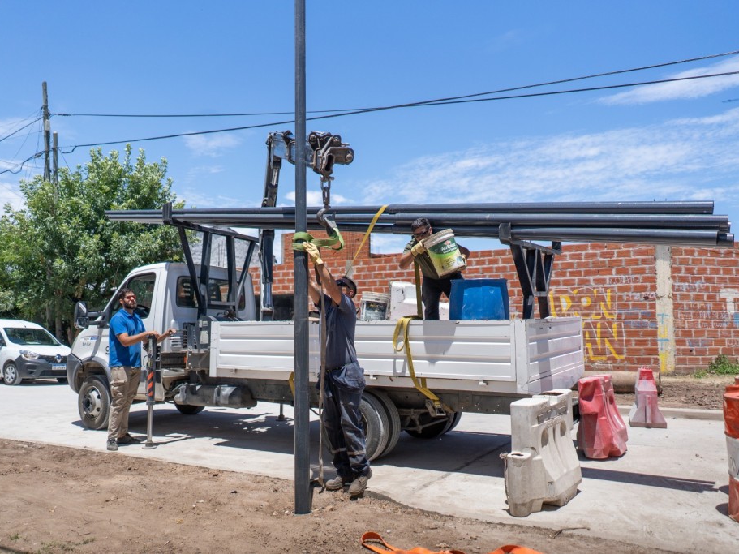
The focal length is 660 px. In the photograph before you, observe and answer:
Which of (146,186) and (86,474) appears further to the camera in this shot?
(146,186)

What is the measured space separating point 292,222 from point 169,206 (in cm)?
196

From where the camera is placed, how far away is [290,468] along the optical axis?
7097 millimetres

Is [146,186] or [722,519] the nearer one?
[722,519]

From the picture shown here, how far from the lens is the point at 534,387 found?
620cm

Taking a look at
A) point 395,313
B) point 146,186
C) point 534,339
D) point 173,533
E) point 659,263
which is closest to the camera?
point 173,533

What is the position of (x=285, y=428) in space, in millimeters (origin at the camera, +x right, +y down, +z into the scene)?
(-1235, 2218, 9564)

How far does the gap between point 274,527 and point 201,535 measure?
1.71 feet

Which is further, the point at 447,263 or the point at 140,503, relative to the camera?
the point at 447,263

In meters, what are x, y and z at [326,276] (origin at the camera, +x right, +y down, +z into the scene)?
(-0.34, -0.01, 5.22)

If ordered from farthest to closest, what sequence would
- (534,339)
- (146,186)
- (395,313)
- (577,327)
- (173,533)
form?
1. (146,186)
2. (395,313)
3. (577,327)
4. (534,339)
5. (173,533)

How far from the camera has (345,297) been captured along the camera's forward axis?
19.2ft

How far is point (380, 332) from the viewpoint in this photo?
6888mm

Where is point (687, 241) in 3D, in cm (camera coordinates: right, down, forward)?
(275, -31, 574)

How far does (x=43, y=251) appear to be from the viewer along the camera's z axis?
17844mm

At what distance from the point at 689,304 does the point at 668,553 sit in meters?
9.64

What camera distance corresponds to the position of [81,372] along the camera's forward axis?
378 inches

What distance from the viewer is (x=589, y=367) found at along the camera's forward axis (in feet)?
43.1

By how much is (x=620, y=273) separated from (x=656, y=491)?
25.2 feet

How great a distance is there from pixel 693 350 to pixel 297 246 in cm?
1056

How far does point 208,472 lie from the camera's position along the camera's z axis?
6.61m

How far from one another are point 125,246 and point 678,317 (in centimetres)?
1357

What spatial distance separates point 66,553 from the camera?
14.0 ft
